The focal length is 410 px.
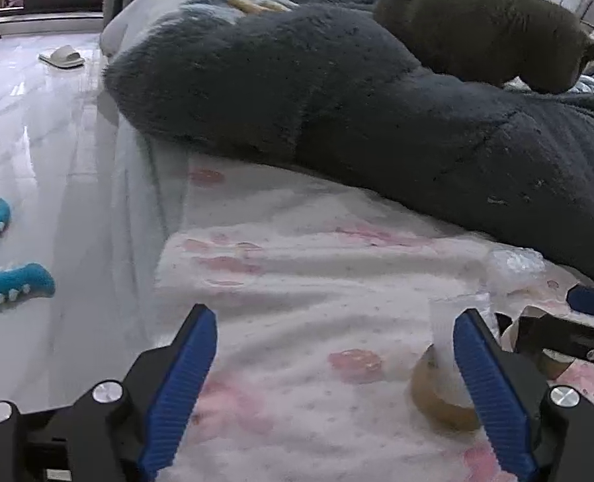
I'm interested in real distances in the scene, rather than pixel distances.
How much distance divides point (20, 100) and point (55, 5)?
38.01 inches

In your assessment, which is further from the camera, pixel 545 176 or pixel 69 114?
pixel 69 114

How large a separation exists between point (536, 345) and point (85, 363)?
65.0 cm

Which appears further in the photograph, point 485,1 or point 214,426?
point 485,1

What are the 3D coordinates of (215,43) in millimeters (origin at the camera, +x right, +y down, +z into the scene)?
(-59, -136, 256)

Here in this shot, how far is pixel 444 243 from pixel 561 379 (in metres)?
0.143

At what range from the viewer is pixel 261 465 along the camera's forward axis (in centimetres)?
16.9

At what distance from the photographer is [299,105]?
11.42 inches

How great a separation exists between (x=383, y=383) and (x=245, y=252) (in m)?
0.112

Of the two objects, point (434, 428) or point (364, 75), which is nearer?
point (434, 428)

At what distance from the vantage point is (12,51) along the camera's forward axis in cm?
132.0

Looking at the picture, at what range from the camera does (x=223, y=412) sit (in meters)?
0.188

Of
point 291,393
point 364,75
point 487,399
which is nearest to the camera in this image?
point 487,399

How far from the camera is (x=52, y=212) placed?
2.630ft

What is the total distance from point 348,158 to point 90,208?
0.724 meters

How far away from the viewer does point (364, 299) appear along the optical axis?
9.62 inches

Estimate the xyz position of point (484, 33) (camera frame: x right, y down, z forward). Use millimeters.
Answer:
(210, -234, 381)

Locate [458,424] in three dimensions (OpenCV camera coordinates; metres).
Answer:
(0.082, 0.099, 0.187)

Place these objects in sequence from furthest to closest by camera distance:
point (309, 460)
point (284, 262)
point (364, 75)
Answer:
1. point (364, 75)
2. point (284, 262)
3. point (309, 460)

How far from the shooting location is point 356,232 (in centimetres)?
30.3

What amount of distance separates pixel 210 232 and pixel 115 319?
516mm

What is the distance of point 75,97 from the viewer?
3.819ft

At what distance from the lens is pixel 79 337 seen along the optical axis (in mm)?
624
